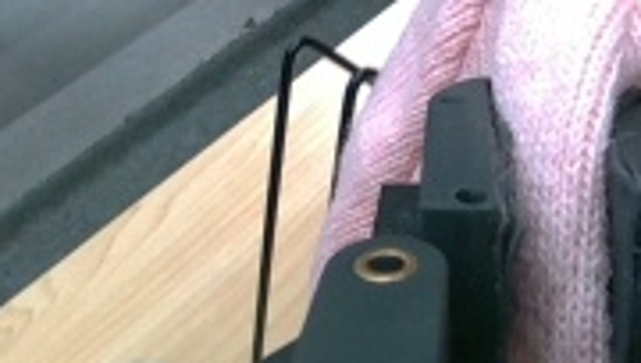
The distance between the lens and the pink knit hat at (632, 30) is 9.0 centimeters.
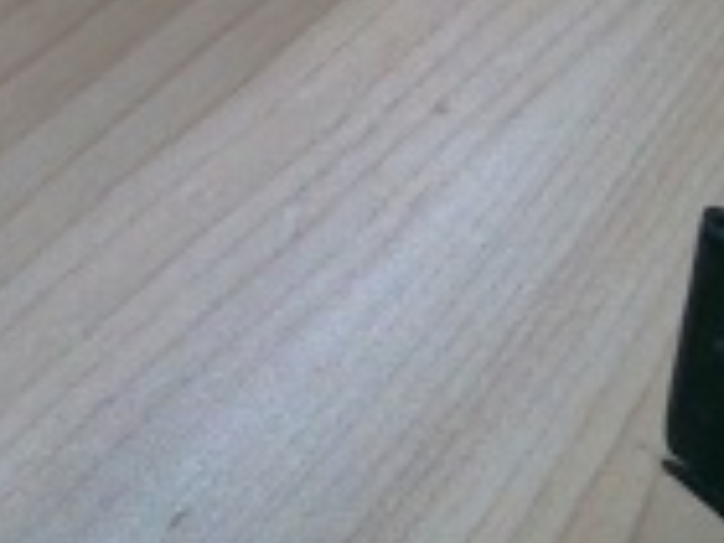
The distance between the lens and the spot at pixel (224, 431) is 16.2 centimeters.
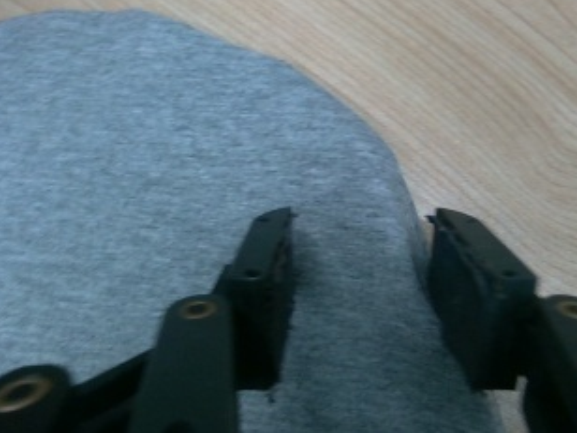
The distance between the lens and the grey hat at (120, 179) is 11.9 centimeters.
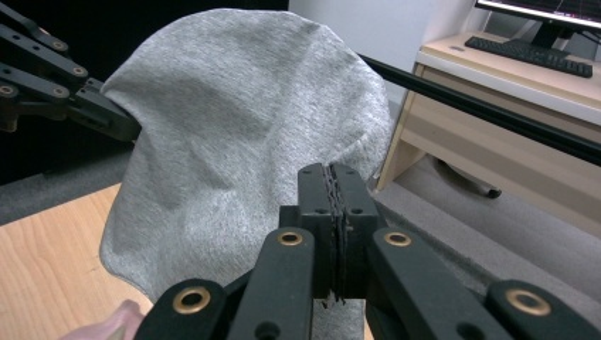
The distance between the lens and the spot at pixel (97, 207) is 53.6 centimeters.
